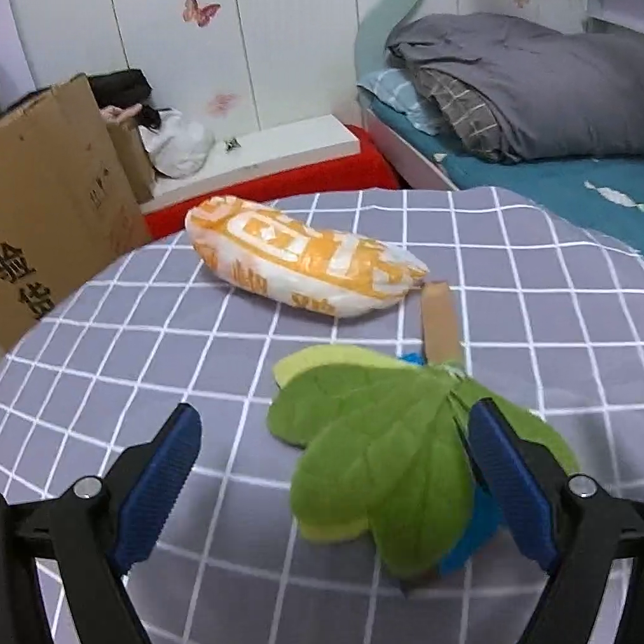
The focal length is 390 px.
width across the orange-and-white snack bag at (x=305, y=259): 4.1 cm.
depth order the grey checked tablecloth at (x=140, y=335) vs the tall cardboard box at (x=25, y=221) - farther: The tall cardboard box.
real distance the brown cardboard strip at (x=440, y=323) to the grey checked tablecloth at (x=140, y=335): 17.1 cm.
the brown cardboard strip at (x=440, y=323) range from camera: 18.8 cm.
viewer distance to the blue scrap at (x=470, y=533): 11.0 cm.
range the blue scrap at (x=470, y=533) to the tall cardboard box at (x=25, y=221): 85.0 cm.
the red bench at (x=280, y=177) depth estimate: 108.8 cm.
